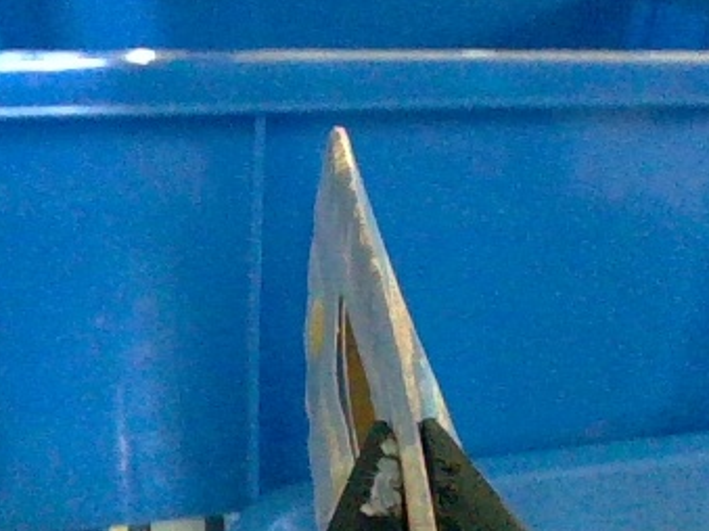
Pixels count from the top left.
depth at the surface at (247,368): 283 mm
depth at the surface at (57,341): 264 mm
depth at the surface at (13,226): 243 mm
